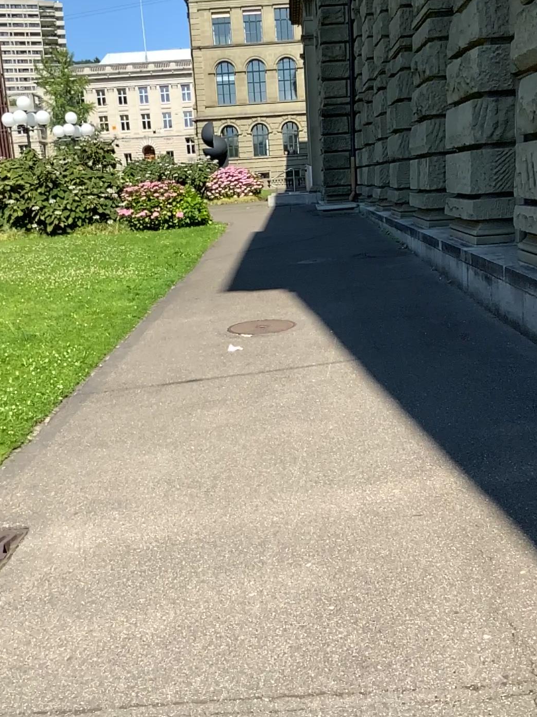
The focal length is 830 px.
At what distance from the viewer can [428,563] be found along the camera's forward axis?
309cm

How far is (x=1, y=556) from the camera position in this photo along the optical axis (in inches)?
139

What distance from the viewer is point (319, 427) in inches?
185

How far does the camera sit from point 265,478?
4.08 m

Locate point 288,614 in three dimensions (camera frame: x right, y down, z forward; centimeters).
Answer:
(7, 88, 283)

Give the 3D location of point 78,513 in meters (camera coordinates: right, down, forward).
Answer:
(-0.88, 0.72, 3.86)

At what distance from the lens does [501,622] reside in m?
2.64

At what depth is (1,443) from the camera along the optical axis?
4844mm

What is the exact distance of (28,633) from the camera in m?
2.87

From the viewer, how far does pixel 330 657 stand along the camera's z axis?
8.38 ft

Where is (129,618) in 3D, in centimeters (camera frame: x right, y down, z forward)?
(-49, 91, 290)

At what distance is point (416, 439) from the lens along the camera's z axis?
4444 millimetres

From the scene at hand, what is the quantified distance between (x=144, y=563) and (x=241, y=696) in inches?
39.2
